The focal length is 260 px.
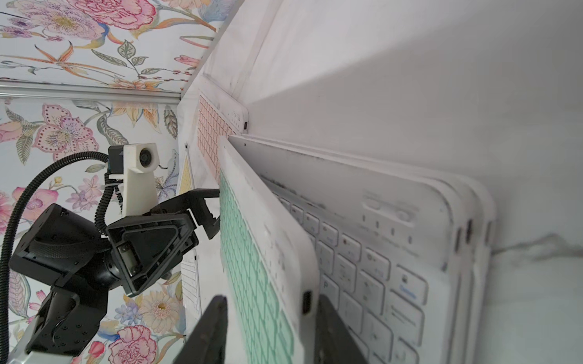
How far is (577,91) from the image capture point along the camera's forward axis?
8.7 cm

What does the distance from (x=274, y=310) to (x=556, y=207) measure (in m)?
0.105

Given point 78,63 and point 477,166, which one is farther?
point 78,63

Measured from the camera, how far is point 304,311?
90mm

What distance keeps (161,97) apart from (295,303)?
2.790 feet

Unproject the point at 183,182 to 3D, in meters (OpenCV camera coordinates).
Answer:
(-0.294, 0.001, 0.690)

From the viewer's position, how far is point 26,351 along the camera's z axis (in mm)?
278

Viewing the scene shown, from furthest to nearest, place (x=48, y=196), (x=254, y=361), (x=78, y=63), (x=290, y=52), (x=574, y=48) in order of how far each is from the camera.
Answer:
(x=48, y=196) → (x=78, y=63) → (x=290, y=52) → (x=254, y=361) → (x=574, y=48)

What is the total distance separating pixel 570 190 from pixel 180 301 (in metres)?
0.979

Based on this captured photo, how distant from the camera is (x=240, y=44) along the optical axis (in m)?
0.315

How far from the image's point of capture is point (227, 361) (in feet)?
1.450

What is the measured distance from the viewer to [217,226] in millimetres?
336

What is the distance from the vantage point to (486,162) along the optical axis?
11.0 cm

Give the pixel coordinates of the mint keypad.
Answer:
(254, 294)

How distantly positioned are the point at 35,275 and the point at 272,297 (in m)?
0.291

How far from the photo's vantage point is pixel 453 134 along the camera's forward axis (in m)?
0.118

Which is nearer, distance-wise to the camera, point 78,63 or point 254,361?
point 254,361

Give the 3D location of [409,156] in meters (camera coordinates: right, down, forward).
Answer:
(0.058, -0.012, 0.136)
